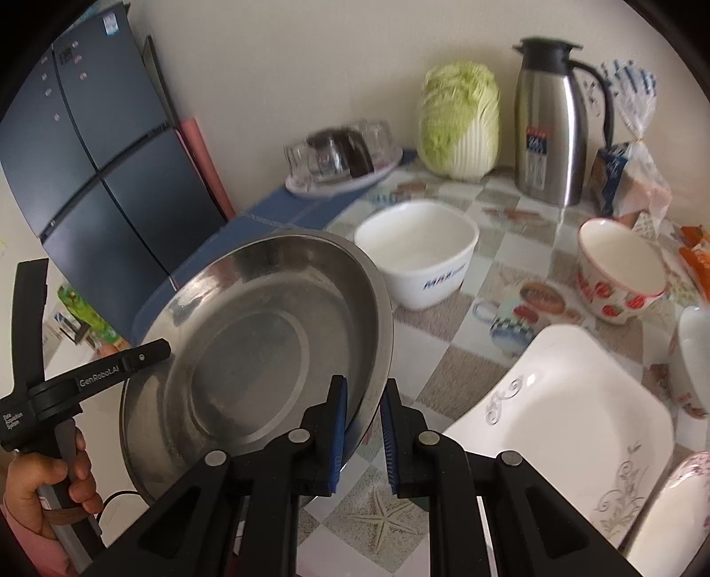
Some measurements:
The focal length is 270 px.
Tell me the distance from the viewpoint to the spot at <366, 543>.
13.7 centimeters
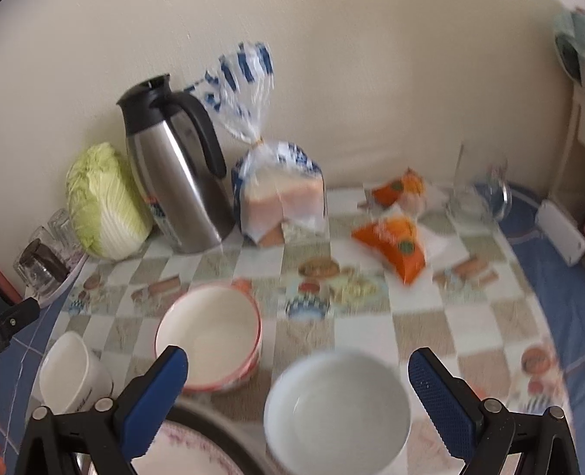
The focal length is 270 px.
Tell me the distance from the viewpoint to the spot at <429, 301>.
28.2 centimeters
